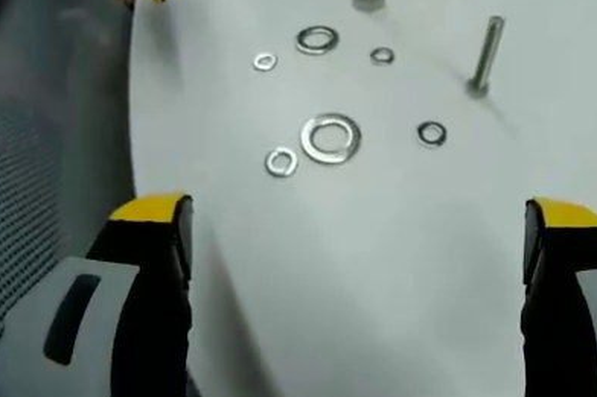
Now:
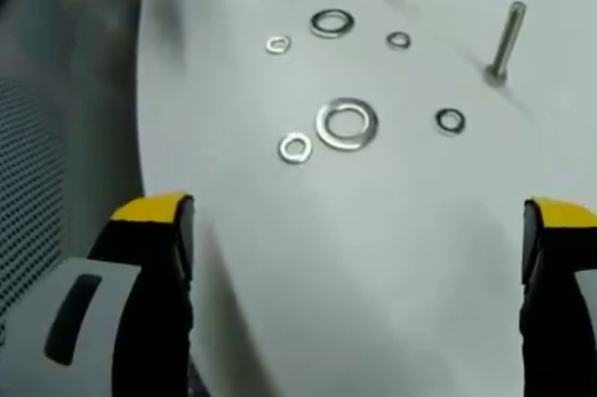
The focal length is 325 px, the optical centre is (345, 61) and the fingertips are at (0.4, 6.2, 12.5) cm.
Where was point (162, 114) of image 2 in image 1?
[156, 127]
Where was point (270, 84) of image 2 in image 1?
[257, 100]
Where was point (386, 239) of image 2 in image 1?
[370, 248]
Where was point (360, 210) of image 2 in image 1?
[344, 221]
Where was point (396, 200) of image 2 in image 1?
[380, 210]
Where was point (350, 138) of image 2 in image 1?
[334, 152]
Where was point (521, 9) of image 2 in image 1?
[499, 23]
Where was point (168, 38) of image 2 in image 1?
[162, 50]
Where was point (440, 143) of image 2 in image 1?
[423, 156]
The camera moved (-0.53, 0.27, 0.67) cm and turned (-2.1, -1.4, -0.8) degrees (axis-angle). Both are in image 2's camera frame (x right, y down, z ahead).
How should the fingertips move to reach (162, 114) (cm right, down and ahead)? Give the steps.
In image 1: (156, 127)
Lens distortion: too large to triangulate
Estimated depth ≈ 19.4 cm
Right of the camera ≈ -12.5 cm
Down from the camera ≈ 3.6 cm
From the fingertips = (right, down, depth) − fingertips = (-12.5, 3.6, 19.4) − (0.4, 6.2, 12.5) = (-12.9, -2.6, 6.9) cm
Between the fingers? no
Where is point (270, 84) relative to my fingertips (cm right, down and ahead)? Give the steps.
In image 1: (257, 100)
Lens distortion: small
Without the rotation = (257, 100) rotated by (2.1, 1.4, 0.8) degrees = (265, 87)
Shift in x = 265 − 270 = -5 px, too small to triangulate
Estimated depth ≈ 21.1 cm
Right of the camera = (x − centre x) × depth ÷ focal length = (270 − 345) × 21.1 ÷ 325 = -4.9 cm
Down from the camera = (y − centre y) × depth ÷ focal length = (84 − 61) × 21.1 ÷ 325 = 1.5 cm
From the fingertips = (right, down, depth) − fingertips = (-4.9, 1.5, 21.1) − (0.4, 6.2, 12.5) = (-5.3, -4.7, 8.6) cm
Between the fingers? no
